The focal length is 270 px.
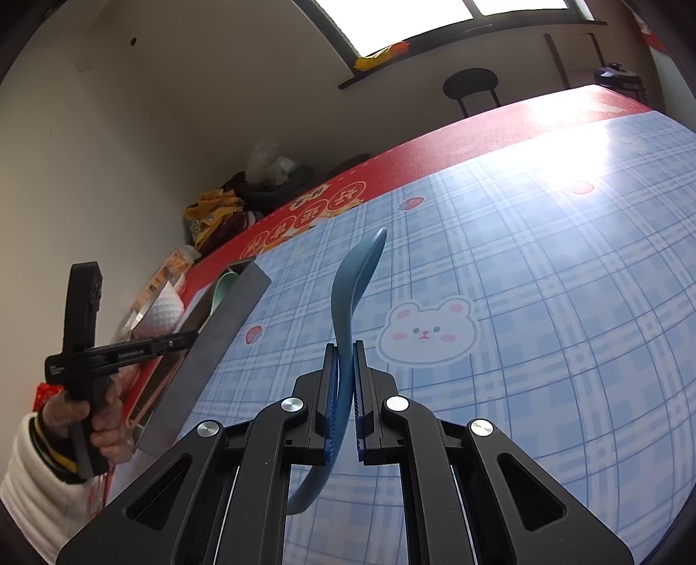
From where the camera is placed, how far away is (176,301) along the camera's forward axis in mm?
499

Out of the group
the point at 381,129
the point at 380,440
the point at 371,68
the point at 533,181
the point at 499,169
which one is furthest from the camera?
the point at 381,129

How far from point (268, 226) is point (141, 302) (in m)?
0.506

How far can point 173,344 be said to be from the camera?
0.764ft

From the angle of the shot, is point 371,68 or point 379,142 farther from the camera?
point 379,142

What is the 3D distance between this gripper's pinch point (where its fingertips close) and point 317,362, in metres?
0.072

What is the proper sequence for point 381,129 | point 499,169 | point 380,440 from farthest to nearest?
point 381,129 > point 499,169 > point 380,440

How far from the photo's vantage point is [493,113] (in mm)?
346

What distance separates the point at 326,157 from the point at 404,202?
1032 millimetres

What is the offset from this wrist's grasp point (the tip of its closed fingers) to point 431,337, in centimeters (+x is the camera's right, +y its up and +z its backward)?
(5.3, 0.7, -2.6)

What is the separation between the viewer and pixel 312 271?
29.9 centimetres

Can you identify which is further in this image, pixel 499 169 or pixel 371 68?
pixel 371 68

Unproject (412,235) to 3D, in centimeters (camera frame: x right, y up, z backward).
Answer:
(6.4, 4.9, -23.9)

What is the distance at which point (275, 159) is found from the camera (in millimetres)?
1025

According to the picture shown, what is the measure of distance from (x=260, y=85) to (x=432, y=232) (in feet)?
4.050

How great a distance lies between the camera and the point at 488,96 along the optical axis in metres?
0.788

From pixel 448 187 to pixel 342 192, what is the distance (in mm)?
215

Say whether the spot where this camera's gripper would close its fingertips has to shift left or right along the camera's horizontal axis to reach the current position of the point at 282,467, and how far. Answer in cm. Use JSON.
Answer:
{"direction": "left", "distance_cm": 1.7}

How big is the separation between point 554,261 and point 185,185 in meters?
1.338

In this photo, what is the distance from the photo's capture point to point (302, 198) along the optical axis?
21.93 inches

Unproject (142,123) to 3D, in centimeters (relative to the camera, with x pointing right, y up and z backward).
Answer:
(-96.5, 80.0, -83.5)

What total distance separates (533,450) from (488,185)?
0.233 m

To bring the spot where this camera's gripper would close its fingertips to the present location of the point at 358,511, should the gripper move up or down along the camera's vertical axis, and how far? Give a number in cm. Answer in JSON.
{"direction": "down", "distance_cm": 7.7}

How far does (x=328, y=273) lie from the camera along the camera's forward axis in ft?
0.902

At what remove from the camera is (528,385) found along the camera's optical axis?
0.101 meters

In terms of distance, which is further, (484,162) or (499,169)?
(484,162)

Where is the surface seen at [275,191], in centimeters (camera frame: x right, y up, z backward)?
(-27.4, 39.7, -102.2)
